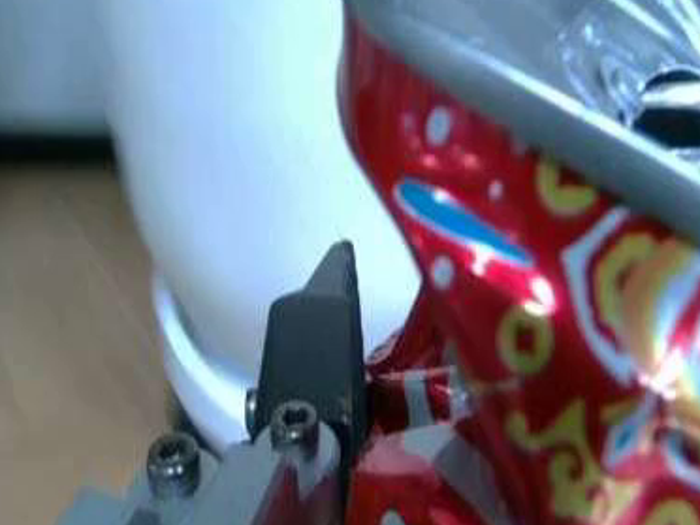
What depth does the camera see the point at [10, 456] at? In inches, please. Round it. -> The point at [10, 456] appears at a camera distance of 24in.
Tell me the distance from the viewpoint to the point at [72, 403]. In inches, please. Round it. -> The point at [72, 403] sits 26in from the camera.
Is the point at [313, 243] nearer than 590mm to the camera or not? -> yes
